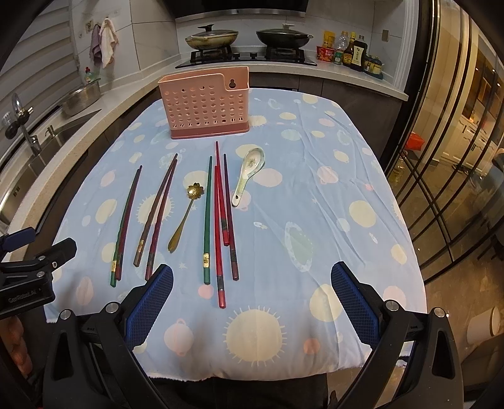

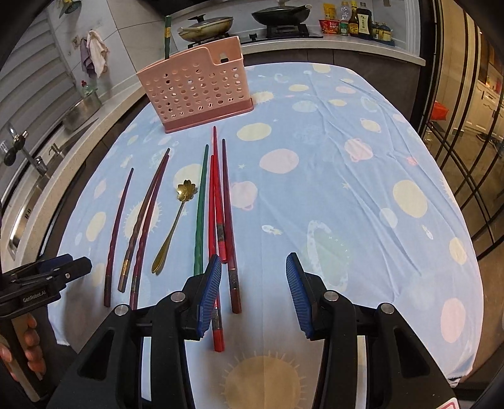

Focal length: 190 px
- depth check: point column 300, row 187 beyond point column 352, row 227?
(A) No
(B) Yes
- (B)
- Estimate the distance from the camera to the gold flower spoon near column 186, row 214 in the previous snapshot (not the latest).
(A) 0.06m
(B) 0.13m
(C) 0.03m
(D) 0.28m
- (D)
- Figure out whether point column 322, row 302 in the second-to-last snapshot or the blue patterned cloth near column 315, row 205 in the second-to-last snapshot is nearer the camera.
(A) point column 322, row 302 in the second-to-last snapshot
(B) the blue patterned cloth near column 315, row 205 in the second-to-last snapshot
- (A)
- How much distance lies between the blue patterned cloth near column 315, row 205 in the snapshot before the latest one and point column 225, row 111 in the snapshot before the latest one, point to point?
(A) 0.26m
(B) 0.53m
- (A)
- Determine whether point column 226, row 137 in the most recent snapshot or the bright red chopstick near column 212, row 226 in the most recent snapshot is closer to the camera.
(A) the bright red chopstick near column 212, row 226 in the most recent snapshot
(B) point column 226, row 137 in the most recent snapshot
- (A)
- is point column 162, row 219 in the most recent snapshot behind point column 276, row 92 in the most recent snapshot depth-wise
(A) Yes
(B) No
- (B)
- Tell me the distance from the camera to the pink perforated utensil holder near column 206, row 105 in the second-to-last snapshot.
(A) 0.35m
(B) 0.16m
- (A)
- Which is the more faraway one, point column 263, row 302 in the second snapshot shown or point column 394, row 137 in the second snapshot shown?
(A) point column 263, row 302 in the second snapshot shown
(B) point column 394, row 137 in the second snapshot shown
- (B)
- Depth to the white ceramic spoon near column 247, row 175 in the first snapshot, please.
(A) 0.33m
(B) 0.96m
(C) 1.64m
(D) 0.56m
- (A)
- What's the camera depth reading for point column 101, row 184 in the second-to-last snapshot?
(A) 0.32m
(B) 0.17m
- (A)
